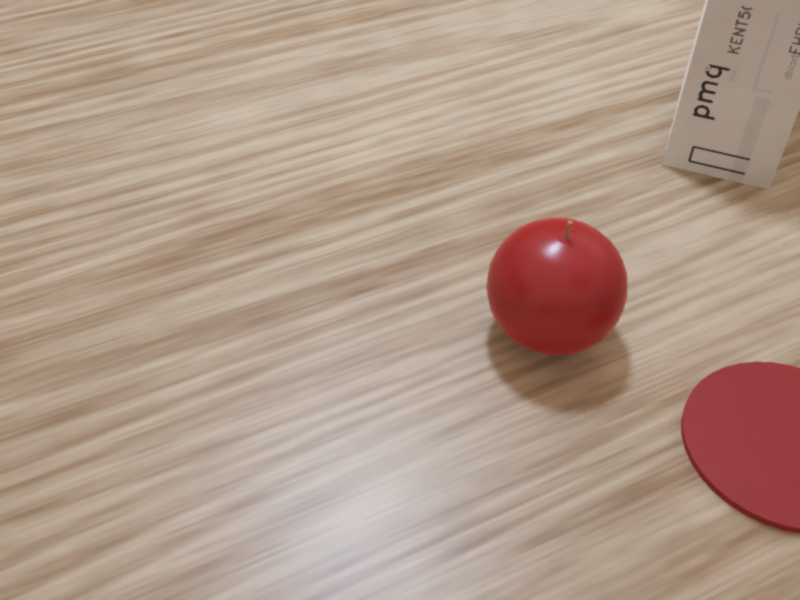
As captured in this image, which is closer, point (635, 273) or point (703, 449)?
point (703, 449)

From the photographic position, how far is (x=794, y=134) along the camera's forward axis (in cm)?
71.3

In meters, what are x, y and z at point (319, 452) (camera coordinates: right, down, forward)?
(-0.038, 0.072, 0.507)

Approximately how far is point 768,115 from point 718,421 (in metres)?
0.21

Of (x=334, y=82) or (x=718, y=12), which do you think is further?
(x=334, y=82)

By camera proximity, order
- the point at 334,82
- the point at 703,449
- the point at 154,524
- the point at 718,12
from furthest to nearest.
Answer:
the point at 334,82 > the point at 718,12 > the point at 703,449 > the point at 154,524

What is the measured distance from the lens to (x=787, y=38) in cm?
59.9

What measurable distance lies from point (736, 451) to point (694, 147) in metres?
0.23

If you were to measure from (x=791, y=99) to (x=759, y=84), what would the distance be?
0.067 feet

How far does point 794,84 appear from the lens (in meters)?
0.62

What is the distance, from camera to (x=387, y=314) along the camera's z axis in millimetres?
574

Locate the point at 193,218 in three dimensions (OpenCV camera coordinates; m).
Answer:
(-0.120, -0.047, 0.621)

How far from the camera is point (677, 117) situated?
0.65m

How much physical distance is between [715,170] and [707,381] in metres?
0.18

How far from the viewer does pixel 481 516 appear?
486 mm

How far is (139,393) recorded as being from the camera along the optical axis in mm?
527

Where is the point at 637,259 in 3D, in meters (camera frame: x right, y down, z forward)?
(0.136, -0.023, 0.616)

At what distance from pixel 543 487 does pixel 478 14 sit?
16.83 inches

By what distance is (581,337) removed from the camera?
52.5 cm

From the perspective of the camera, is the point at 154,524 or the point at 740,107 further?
the point at 740,107

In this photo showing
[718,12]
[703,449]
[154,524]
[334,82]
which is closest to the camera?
[154,524]

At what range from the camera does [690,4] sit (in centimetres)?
83.0

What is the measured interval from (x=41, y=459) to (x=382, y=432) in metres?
0.16
